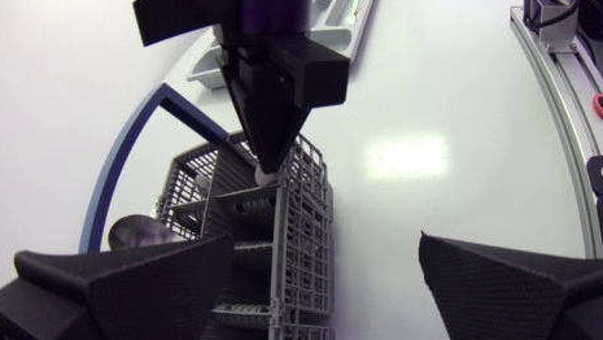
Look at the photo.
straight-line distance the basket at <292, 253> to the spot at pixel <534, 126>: 296 millimetres.
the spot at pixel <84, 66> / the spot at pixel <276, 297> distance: 773 millimetres.
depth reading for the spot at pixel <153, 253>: 65 millimetres.
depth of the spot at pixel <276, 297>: 176 millimetres.
